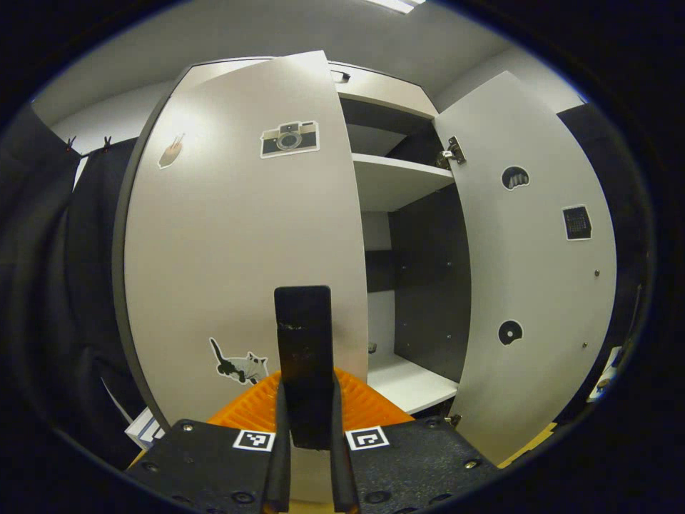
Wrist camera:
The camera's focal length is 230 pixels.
Comparing the spot at pixel (455, 132) with the spot at pixel (289, 378), the object at greater depth is the spot at pixel (455, 132).
The spot at pixel (318, 307) appears at a camera distance of 11.1 cm.
The depth of the spot at pixel (477, 330) is 13.2 cm.
Relative to the camera, the spot at pixel (465, 263) sits at a depth of 15.1 cm.
Measured from the camera, the spot at pixel (454, 279) is 16.3 cm away.
The depth of the spot at pixel (352, 98) is 13.4 cm.
